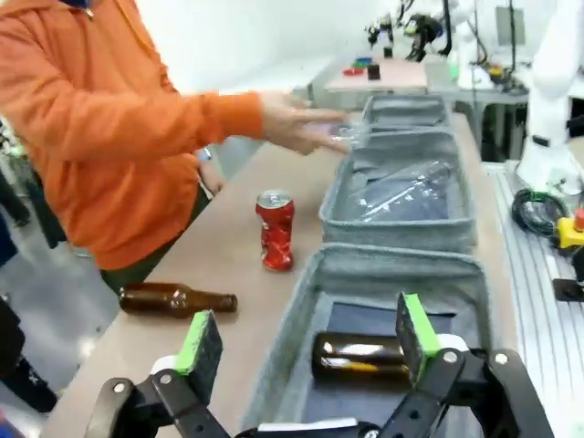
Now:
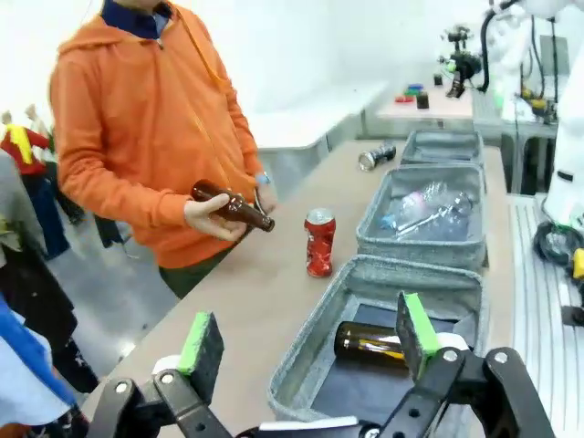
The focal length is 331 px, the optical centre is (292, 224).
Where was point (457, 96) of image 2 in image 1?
[418, 59]
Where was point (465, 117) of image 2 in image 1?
[419, 86]
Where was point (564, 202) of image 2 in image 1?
[540, 168]
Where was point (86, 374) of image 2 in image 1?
[43, 392]
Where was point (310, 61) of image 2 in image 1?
[253, 36]
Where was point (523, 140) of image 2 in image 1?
[481, 107]
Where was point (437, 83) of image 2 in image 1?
[387, 55]
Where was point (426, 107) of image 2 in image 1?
[377, 77]
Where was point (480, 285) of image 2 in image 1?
[481, 271]
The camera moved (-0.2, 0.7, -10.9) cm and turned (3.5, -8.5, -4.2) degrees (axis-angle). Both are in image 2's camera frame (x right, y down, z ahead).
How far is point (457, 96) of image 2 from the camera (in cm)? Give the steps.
Same point in image 1: (418, 59)
Lens distortion: too large to triangulate
Depth ≈ 88.3 cm
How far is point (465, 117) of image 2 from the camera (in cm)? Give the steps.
Same point in image 1: (419, 86)
Lens distortion: too large to triangulate
Depth ≈ 167.6 cm
